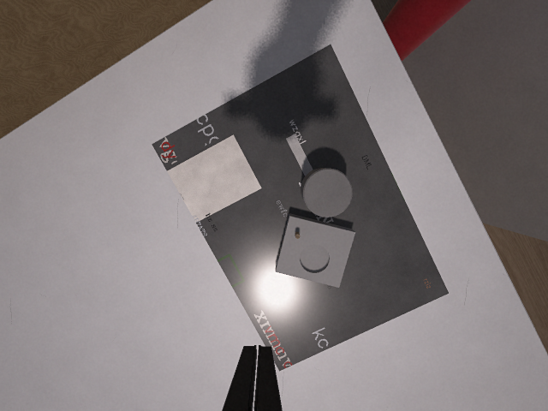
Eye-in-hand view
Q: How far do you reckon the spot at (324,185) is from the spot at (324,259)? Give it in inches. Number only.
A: 4.0
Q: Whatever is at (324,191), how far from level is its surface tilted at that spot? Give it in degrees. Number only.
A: 0
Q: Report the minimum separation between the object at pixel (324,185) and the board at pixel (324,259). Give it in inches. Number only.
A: 0.5
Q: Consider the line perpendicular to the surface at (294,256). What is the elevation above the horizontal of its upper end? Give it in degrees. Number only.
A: 90
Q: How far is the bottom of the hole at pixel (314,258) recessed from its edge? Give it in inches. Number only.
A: 0.2
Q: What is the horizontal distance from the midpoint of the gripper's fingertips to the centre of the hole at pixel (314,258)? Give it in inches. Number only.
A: 2.4
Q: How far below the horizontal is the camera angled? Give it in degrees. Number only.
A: 82
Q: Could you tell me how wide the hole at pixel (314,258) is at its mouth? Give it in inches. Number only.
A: 1.5
